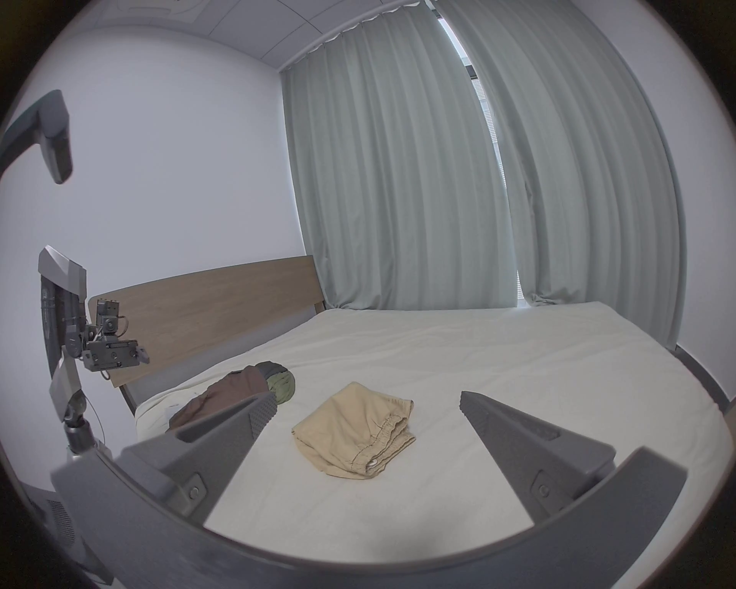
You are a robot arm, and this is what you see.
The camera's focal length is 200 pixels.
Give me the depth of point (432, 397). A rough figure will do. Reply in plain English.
It's about 500 mm away.
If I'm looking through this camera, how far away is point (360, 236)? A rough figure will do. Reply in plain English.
1401 mm from the camera.
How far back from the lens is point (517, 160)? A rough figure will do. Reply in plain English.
It's 787 mm away.
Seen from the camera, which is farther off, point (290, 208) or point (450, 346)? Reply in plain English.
Point (290, 208) is deeper.
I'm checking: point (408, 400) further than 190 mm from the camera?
yep
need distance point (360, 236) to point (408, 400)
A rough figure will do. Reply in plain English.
Somewhere around 1167 mm.
